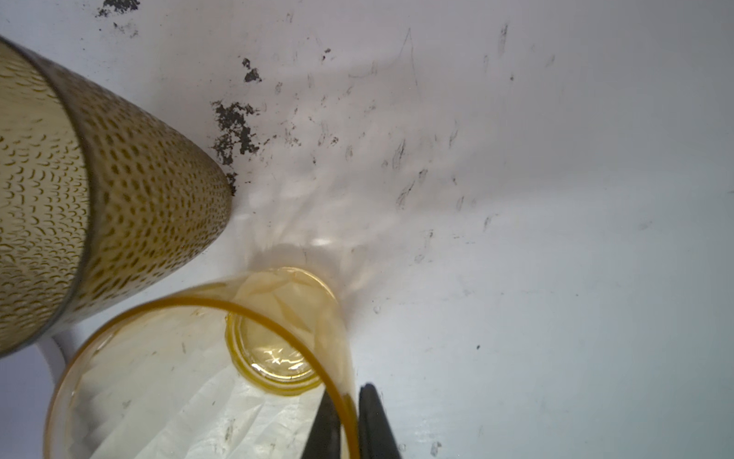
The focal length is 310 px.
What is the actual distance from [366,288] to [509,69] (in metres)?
0.126

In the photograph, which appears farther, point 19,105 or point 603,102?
point 603,102

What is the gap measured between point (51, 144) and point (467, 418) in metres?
0.222

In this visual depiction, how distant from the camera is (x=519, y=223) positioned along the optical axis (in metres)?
0.162

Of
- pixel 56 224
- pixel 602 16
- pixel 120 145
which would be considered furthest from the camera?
pixel 602 16

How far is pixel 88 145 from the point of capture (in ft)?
0.220

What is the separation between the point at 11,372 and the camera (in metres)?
0.169

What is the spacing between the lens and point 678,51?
154mm

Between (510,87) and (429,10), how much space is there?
54mm

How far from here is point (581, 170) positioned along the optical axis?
0.160 m

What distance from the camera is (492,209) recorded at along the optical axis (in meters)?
0.162

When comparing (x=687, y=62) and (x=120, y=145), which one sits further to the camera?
(x=687, y=62)

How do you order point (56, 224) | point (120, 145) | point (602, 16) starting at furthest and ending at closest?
point (602, 16)
point (56, 224)
point (120, 145)

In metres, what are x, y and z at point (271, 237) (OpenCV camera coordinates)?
(-0.052, 0.004, 0.165)

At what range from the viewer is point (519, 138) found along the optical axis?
159 mm

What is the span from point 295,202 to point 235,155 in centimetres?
4.0

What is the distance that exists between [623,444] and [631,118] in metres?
0.155

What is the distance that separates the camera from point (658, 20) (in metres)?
0.154

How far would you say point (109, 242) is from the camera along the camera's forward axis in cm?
7.3

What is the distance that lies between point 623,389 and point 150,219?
223 mm

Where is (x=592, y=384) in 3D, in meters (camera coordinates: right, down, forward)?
(0.115, 0.074, 0.167)

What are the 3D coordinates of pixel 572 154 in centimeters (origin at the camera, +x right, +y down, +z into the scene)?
(10.1, -3.5, 15.9)
